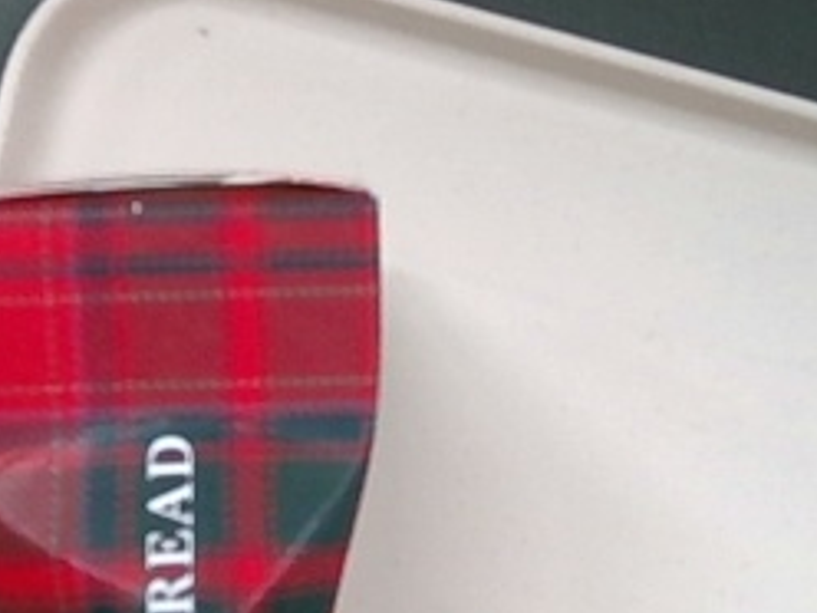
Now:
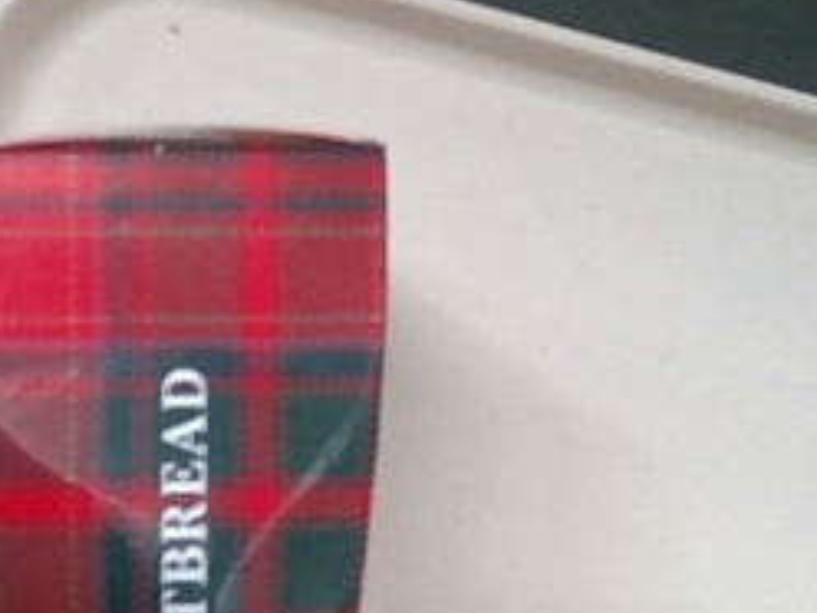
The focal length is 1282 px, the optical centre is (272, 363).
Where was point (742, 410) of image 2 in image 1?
[729, 385]
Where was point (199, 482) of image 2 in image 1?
moved
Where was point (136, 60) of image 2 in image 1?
[168, 63]
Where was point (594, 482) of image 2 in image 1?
[591, 452]
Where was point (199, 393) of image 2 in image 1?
moved
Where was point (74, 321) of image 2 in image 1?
moved
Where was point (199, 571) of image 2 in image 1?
moved
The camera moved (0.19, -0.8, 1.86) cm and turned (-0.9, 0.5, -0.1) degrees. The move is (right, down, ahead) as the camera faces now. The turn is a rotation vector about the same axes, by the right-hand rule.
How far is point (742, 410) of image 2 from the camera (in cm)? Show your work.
In image 1: (729, 385)
Lens distortion: small
With the camera's turn undone = (729, 385) rotated by (0.9, -0.5, 0.1) degrees = (716, 366)
Disparity in y = 366 − 410 = -44 px
Pixels from centre = 366 − 363 = 3 px
Depth = (focal length × move down − pixels from centre × move ahead) / disparity = (1282 × (-0.8) − 3 × 1.86) / (-44) = (-1025.6 − 5.58) / (-44) = -1031.18 / (-44) = 23.4 cm
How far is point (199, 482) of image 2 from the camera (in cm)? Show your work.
In image 1: it moved, so can't triangulate
Estimated depth ≈ 11.4 cm
